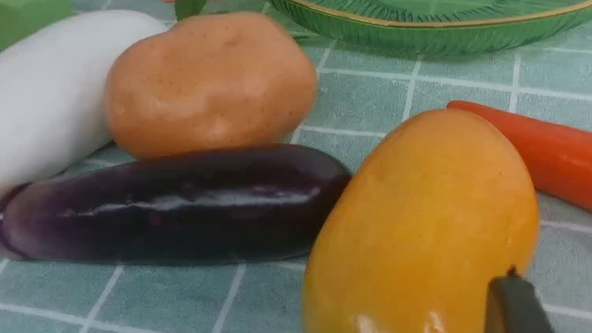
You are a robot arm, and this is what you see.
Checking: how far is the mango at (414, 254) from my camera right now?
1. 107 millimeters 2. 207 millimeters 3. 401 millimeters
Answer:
2
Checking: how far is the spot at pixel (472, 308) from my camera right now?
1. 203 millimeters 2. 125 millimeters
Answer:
1
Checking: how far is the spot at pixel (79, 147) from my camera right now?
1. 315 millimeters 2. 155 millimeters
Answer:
1
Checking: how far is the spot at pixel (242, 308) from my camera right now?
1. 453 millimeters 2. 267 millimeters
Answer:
2
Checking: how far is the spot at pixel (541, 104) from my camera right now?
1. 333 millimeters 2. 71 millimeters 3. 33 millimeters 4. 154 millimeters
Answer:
1
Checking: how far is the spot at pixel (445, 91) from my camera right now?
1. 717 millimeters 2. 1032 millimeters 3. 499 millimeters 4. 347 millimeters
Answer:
4
